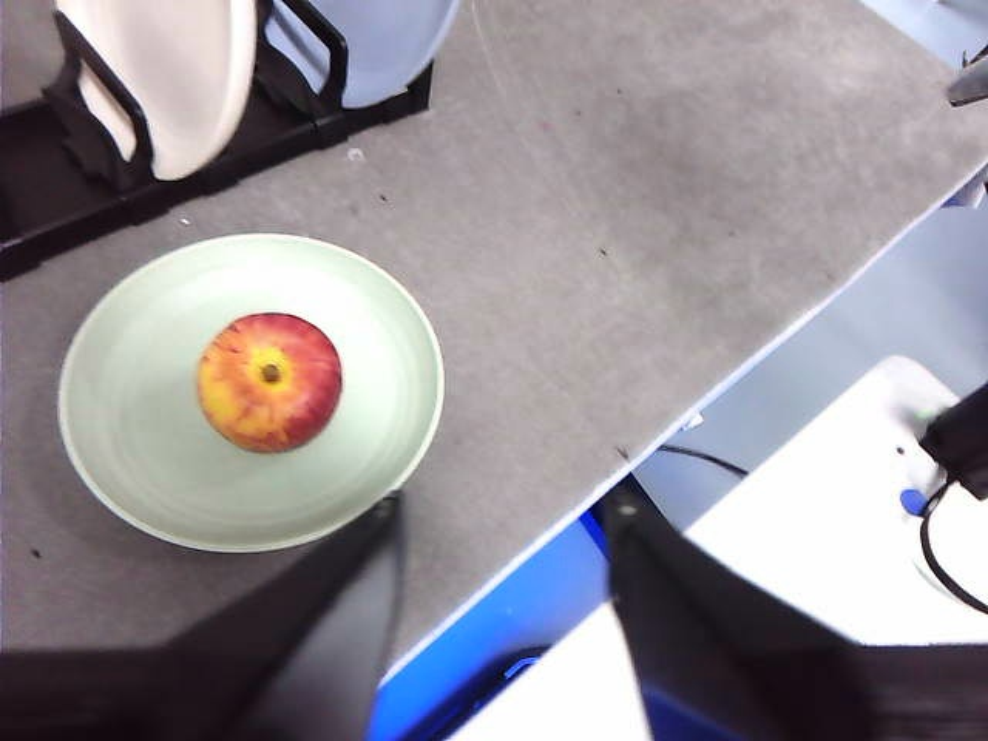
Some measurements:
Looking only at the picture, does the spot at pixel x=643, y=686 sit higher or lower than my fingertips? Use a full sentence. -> In the picture, the spot at pixel x=643, y=686 appears lower than the fingertips.
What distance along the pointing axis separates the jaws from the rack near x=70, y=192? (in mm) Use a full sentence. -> The fingertips would draw level with the rack near x=70, y=192 after a forward move of 338 mm.
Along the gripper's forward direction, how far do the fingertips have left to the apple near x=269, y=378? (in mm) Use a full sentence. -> The forward distance from the fingertips along the tool axis to the apple near x=269, y=378 is 205 mm.
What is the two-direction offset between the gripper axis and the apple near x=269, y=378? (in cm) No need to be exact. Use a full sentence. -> To center the apple near x=269, y=378 on the tool axis, the gripper moves 12 cm to the left and 5 cm down.
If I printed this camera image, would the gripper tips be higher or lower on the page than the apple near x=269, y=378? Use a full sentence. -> The gripper tips are lower in the camera image.
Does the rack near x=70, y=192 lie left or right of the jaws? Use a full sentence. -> The rack near x=70, y=192 lies to the gripper's left.
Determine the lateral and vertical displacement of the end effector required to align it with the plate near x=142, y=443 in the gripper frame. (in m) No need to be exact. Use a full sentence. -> The alignment correction needed for the plate near x=142, y=443 in gripper coordinates is 0.19 m to the left and 0.10 m down.
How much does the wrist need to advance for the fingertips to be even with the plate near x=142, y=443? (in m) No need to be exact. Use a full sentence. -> Projected onto the approach axis, the distance from the fingertips to the plate near x=142, y=443 comes to 0.22 m.
